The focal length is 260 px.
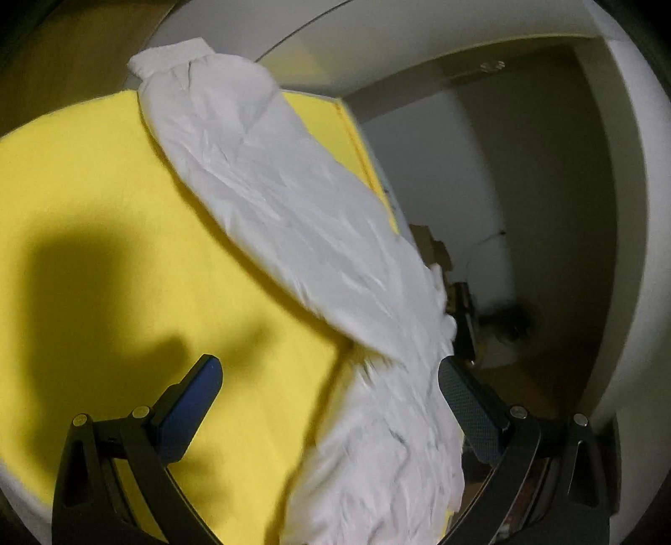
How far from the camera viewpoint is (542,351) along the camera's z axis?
1.95m

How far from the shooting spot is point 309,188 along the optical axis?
0.26 metres

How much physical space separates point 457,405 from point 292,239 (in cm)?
16.4

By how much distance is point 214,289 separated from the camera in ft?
0.54

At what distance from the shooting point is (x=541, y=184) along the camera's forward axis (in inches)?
50.30

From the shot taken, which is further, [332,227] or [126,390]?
[332,227]

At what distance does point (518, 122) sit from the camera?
1.12 metres

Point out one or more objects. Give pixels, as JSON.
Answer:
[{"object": "yellow cloth", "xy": [105, 251]}]

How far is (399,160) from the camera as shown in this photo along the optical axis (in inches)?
63.49

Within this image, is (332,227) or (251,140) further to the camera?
(332,227)

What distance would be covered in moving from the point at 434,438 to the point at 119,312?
0.54 meters

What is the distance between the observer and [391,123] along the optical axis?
147.7 centimetres

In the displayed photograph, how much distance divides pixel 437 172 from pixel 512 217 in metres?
0.67

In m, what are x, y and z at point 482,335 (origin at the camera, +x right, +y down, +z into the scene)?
(1.308, 0.453, 1.937)

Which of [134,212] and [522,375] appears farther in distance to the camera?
[522,375]

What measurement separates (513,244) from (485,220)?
0.32m

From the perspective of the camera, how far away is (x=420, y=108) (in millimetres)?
1350

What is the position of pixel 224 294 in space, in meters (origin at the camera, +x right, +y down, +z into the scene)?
(-0.075, 0.008, 0.172)
